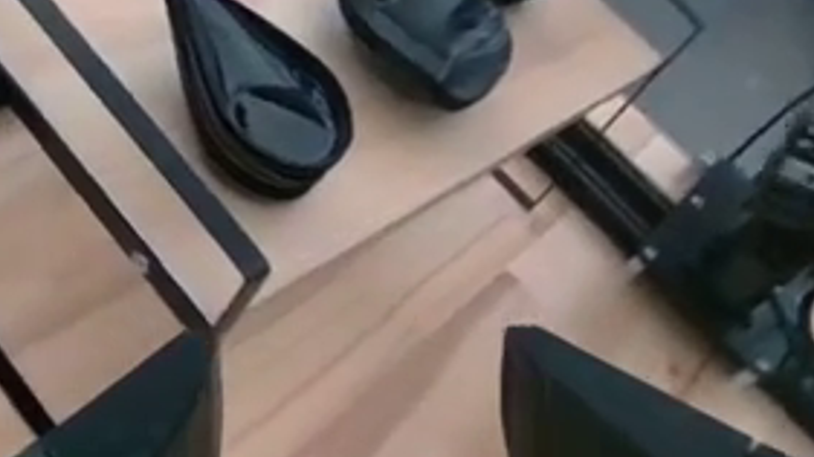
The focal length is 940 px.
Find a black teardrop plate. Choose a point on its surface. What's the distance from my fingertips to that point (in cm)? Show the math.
Where the fingertips would meet: at (369, 378), depth ~ 11.0 cm
Black teardrop plate: at (265, 99), depth ~ 33.9 cm
Forward = object depth - fingertip depth = 33.9 - 11.0 = 22.9 cm
Right of the fingertips ~ -1.6 cm
Down from the fingertips ~ -6.1 cm
Total distance = sqrt(forward**2 + right**2 + down**2) = sqrt(22.9**2 + (-1.6)**2 + (-6.1)**2) = 23.8 cm
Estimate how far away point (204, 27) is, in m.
0.343
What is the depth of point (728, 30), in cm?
333.3
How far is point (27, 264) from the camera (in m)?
0.469
